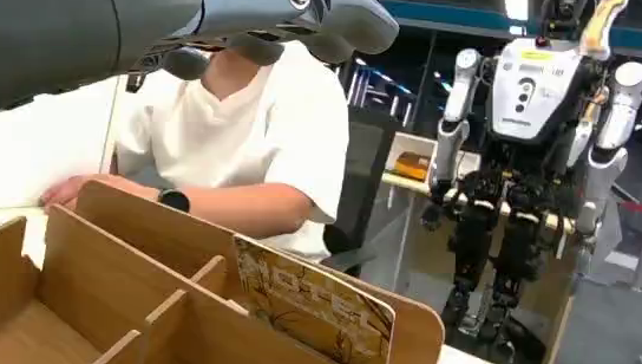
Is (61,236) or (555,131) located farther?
(555,131)

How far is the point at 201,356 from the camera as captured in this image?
20.4cm

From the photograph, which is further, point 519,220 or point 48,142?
point 519,220

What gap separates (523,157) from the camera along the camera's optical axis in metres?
1.998

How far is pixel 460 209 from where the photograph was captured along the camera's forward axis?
2.163 metres

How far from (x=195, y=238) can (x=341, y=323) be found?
0.100m

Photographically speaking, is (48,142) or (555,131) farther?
(555,131)

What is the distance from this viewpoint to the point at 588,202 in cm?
179.0

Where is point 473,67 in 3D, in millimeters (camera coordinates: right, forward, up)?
(604, 2111, 458)

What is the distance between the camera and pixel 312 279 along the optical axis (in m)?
0.154

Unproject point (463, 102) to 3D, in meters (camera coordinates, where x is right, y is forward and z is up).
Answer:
(0.563, 2.121, 0.322)

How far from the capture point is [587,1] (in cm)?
192.2

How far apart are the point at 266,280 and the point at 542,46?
6.514 ft

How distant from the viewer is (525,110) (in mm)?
1884

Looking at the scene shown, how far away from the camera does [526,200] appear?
6.384 ft

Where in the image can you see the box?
(157, 350)

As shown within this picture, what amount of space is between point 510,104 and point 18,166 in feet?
5.590

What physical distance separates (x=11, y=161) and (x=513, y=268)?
1801 mm

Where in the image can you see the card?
(315, 307)
